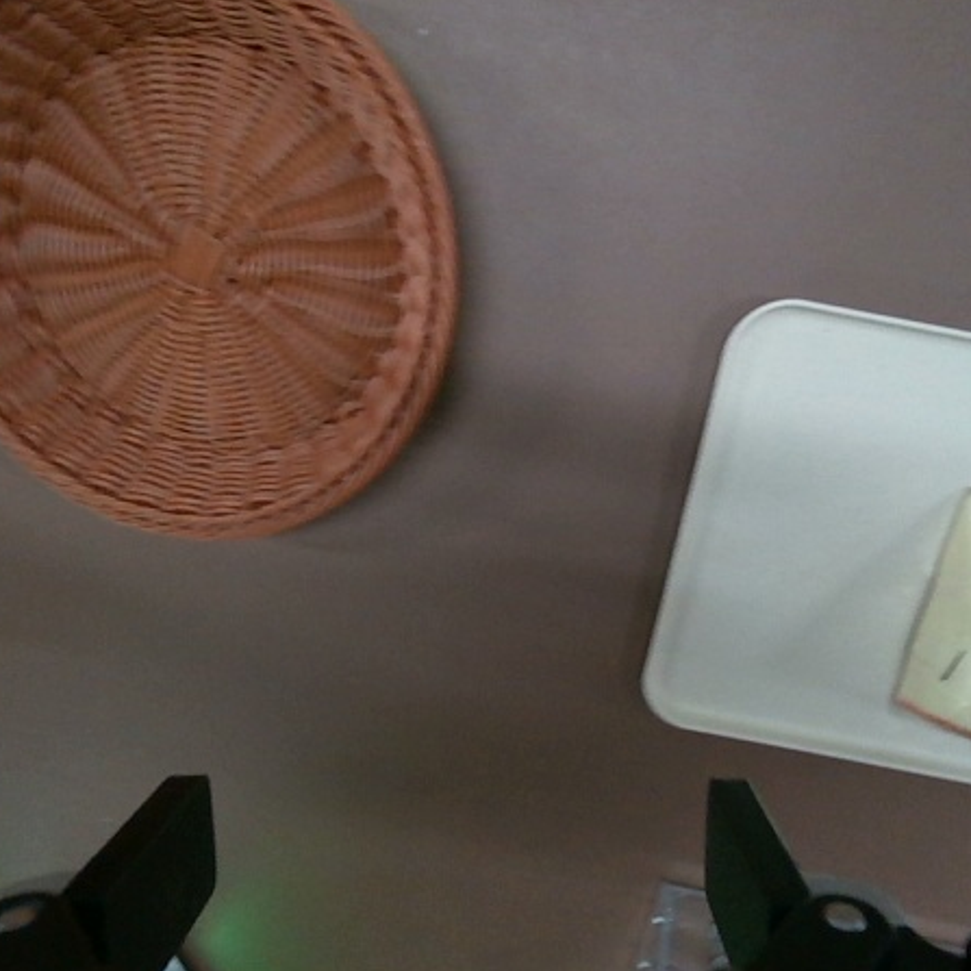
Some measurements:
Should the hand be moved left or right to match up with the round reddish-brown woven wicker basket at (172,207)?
That's left.

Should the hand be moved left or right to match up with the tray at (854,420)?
That's right.

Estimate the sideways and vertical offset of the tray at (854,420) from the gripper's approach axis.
Aligning the claw with the tray at (854,420) in the tool frame takes 192 millimetres to the right and 55 millimetres up.

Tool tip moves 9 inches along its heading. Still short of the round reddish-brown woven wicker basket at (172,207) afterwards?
Yep

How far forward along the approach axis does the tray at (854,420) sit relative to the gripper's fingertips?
About 309 millimetres along the axis.

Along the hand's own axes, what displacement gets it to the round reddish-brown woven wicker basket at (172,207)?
You'd move 177 millimetres to the left, 168 millimetres up and 317 millimetres forward.

